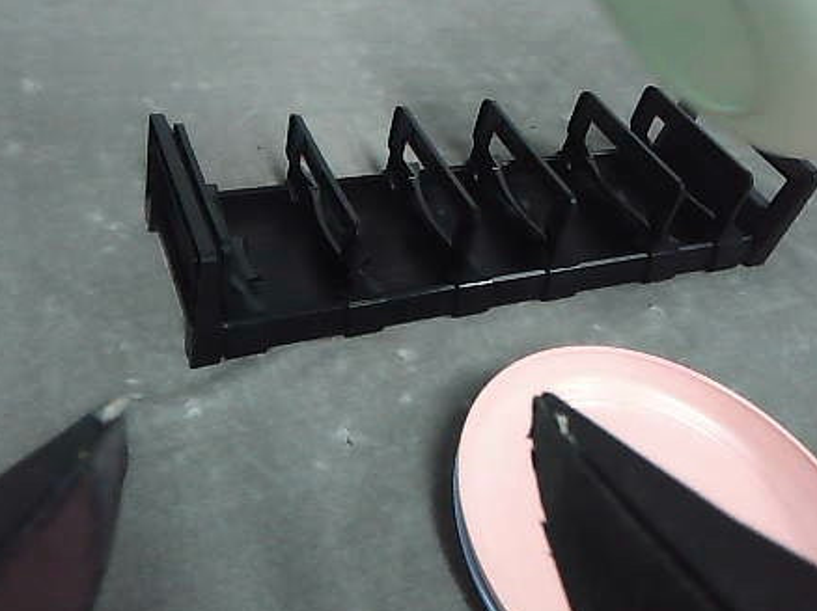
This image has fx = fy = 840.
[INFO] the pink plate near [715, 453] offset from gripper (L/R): 20.0 cm to the right
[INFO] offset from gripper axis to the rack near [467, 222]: 7.3 cm to the right, then 9.1 cm down
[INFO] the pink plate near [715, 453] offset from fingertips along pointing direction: 27.0 cm
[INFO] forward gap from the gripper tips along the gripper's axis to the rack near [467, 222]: 32.6 cm
